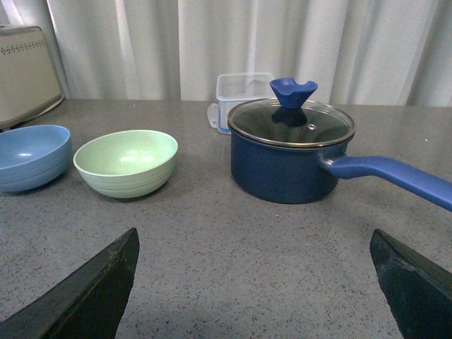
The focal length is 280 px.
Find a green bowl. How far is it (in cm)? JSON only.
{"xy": [126, 164], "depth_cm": 43.2}
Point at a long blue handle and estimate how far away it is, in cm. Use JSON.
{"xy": [431, 187], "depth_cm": 23.5}
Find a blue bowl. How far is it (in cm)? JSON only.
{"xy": [41, 164], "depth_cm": 36.0}
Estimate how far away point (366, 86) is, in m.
0.720
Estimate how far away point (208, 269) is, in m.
0.277
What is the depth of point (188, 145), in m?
0.523
